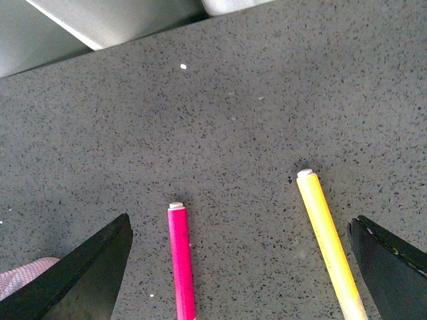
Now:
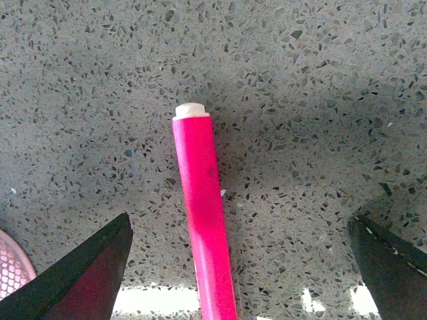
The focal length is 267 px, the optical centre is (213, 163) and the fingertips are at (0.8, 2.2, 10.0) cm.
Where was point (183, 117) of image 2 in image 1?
[172, 209]
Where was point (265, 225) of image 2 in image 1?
[210, 262]
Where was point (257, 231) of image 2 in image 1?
[206, 265]
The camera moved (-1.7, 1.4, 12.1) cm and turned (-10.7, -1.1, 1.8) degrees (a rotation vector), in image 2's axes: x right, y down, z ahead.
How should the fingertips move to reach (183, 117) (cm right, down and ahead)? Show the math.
Match in image 1: (172, 209)
Lens distortion: small
Corrected for the turn = (172, 209) rotated by (10.7, 1.1, -1.8) degrees = (178, 160)
Shift in y = 160 - 117 = 43 px
Pixels from centre = 160 - 163 = -3 px
Depth = (focal length * move down - pixels from centre * move ahead) / shift = (267 * 1.4 - (-3) * 12.1) / 43 = (373.8 - (-36.3)) / 43 = 410.1 / 43 = 9.5 cm
Right of the camera = (x - centre x) * depth / focal length = (183 - 213) * 9.5 / 267 = -1.1 cm
Down from the camera = (y - centre y) * depth / focal length = (117 - 163) * 9.5 / 267 = -1.6 cm
Offset = (right, down, depth) - fingertips = (-1.1, -1.6, 9.5) - (0.8, 2.2, 10.0) = (-1.9, -3.8, -0.5) cm
Would the fingertips close on that exact spot? no
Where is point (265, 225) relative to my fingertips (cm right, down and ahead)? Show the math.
Match in image 1: (210, 262)
Lens distortion: small
Corrected for the turn = (210, 262) rotated by (10.7, 1.1, -1.8) degrees = (217, 208)
Shift in x = 217 - 265 = -48 px
Pixels from centre = 217 - 213 = 4 px
Depth = (focal length * move right - pixels from centre * move ahead) / shift = (267 * (-1.7) - 4 * 12.1) / (-48) = (-453.9 - 48.4) / (-48) = -502.3 / (-48) = 10.5 cm
Right of the camera = (x - centre x) * depth / focal length = (265 - 213) * 10.5 / 267 = 2.0 cm
Down from the camera = (y - centre y) * depth / focal length = (225 - 163) * 10.5 / 267 = 2.4 cm
Offset = (right, down, depth) - fingertips = (2.0, 2.4, 10.5) - (0.8, 2.2, 10.0) = (1.2, 0.2, 0.5) cm
Would the fingertips close on that exact spot? yes
